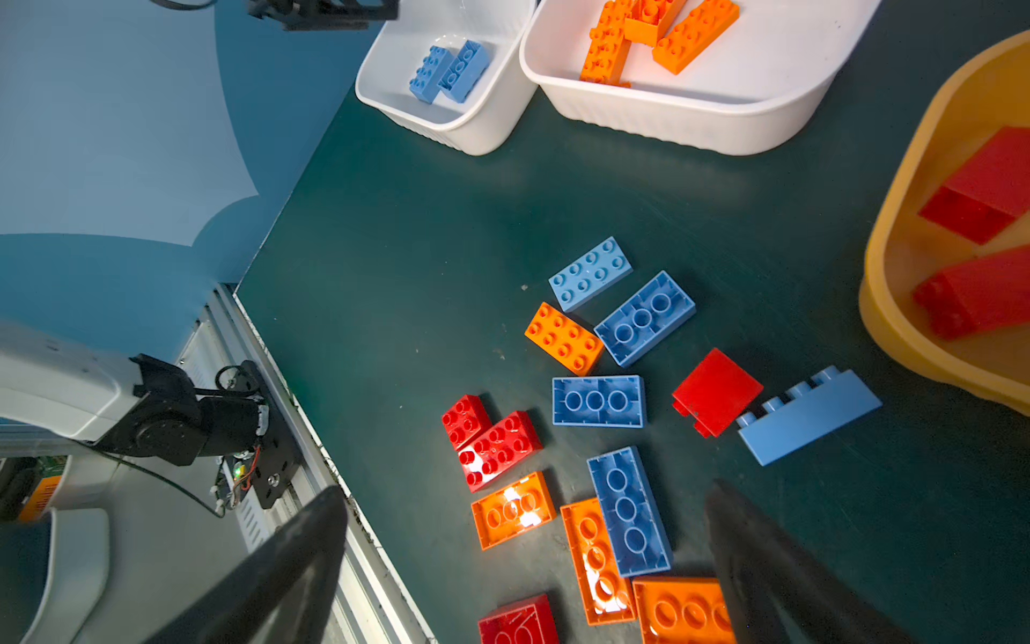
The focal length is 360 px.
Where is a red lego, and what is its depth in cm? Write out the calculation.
Location: (716, 390)
Edges: (694, 417), (739, 367)
Span in pixels = sqrt((739 - 694)^2 + (417 - 367)^2) = 67 px
Actual span ≈ 3.8 cm
Distance = focal length * actual span / span in pixels = 360 * 3.8 / 67 = 20.4 cm
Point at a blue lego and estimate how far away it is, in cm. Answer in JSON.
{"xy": [809, 419], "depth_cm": 19.5}
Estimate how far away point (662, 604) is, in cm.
22.1
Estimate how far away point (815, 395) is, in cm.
19.7
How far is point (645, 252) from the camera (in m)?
0.293
